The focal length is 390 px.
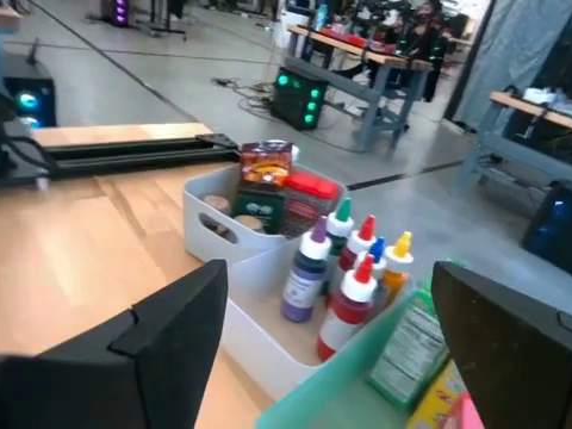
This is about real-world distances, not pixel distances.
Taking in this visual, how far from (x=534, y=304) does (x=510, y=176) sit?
3290 millimetres

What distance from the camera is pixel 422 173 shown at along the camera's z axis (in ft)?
10.964

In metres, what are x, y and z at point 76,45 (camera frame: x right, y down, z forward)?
(-2.412, -1.948, 4.493)

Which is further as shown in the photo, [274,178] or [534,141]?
[534,141]

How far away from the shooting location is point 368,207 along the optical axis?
2.559 metres

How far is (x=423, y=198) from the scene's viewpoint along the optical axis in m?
2.885

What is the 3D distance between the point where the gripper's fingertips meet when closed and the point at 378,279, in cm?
28.5

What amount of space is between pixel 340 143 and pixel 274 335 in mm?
3316

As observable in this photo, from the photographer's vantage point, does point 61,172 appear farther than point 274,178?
Yes

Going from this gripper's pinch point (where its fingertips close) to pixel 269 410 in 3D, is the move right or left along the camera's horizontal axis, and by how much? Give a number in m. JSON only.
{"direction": "left", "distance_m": 0.024}

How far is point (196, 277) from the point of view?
9.3 cm

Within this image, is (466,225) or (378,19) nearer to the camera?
(466,225)

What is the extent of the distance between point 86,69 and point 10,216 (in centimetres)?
396.2

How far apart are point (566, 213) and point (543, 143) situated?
1.893ft

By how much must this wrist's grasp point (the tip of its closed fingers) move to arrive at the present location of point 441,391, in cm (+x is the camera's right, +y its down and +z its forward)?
(10.6, 11.8, 18.3)

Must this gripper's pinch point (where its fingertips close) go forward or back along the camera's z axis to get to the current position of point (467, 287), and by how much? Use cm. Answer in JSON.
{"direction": "back", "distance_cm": 2.3}

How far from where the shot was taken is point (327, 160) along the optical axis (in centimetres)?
315.0

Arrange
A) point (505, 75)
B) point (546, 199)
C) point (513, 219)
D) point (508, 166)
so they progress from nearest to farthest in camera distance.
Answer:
point (546, 199)
point (513, 219)
point (508, 166)
point (505, 75)

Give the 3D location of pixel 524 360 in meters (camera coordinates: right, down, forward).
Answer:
(0.044, 0.027, 0.069)

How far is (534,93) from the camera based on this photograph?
2.541 meters

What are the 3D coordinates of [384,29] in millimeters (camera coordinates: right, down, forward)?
(890, -1673, 3443)

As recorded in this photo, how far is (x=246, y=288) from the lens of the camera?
382 mm

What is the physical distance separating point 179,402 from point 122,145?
62.8 centimetres

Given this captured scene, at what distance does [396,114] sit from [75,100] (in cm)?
287.2

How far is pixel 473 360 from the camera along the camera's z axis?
8.5cm

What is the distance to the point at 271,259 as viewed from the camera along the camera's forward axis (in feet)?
1.307

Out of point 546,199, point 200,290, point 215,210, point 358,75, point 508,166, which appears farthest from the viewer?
point 358,75
